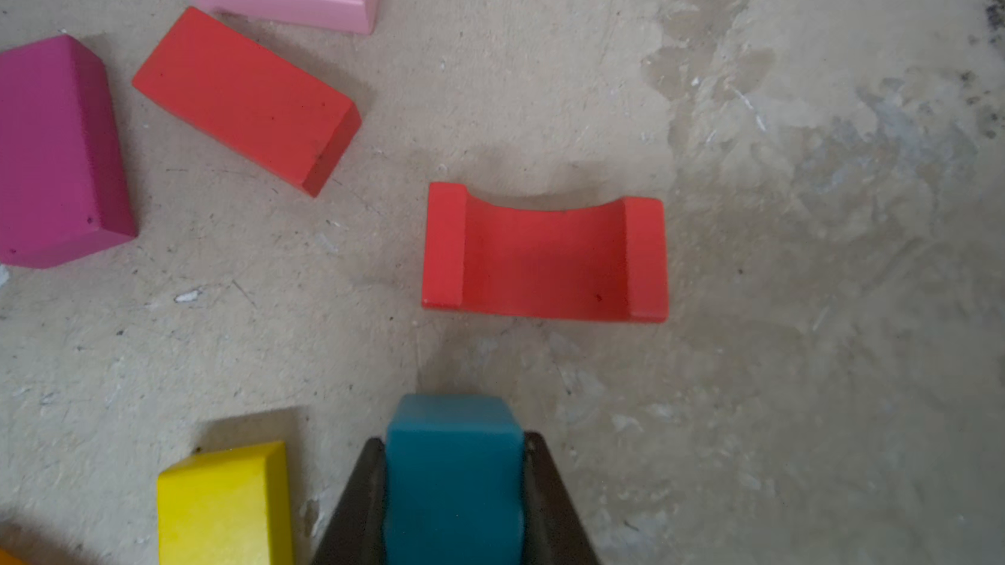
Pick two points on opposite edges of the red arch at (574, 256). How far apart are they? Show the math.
Real size: about 6.0 cm
Opposite edges: (425, 245), (667, 263)
Size in the image = sqrt((667 - 425)^2 + (263 - 245)^2) = 243 px
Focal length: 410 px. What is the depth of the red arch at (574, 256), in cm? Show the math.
Depth = focal length * real size / size in the image = 410 * 6.0 / 243 = 10.1 cm
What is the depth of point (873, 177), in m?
0.14
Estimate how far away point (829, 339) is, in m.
0.13
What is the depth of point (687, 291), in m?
0.13
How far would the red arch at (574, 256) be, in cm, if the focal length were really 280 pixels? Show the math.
Depth = focal length * real size / size in the image = 280 * 6.0 / 243 = 6.9 cm
